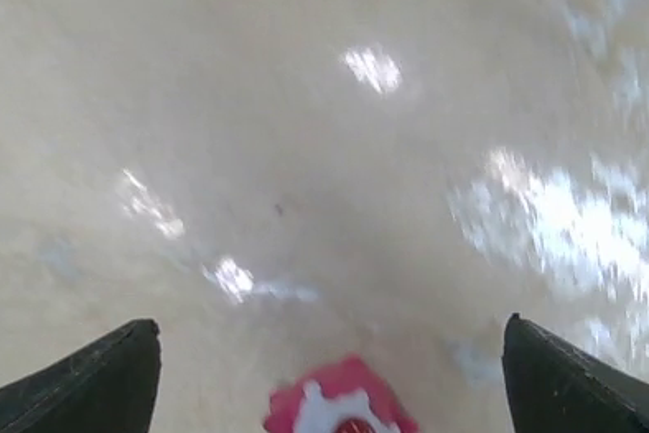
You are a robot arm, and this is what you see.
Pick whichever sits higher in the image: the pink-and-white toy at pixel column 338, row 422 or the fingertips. the fingertips
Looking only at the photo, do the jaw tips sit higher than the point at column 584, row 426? yes
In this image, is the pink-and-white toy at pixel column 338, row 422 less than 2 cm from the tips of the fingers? no
